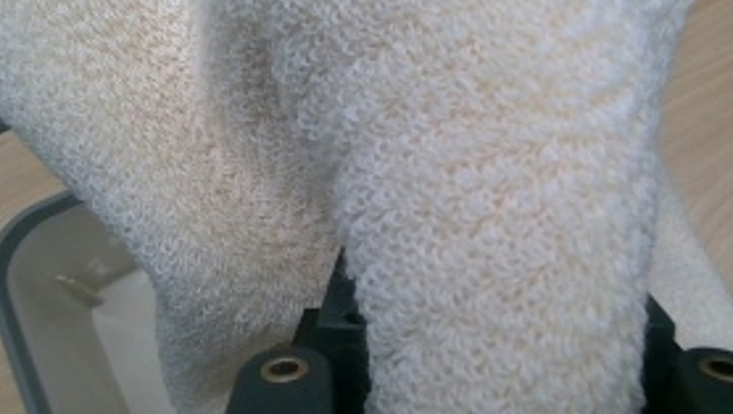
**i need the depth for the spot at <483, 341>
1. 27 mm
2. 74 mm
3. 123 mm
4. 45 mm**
2

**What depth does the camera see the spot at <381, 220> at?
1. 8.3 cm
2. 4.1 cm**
1

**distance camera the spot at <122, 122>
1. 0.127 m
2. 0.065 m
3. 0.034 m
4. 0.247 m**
1

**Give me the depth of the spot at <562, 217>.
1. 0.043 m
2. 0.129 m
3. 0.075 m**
3

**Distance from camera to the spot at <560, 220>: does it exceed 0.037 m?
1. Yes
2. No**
1

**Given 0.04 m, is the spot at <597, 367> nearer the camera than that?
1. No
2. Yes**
1

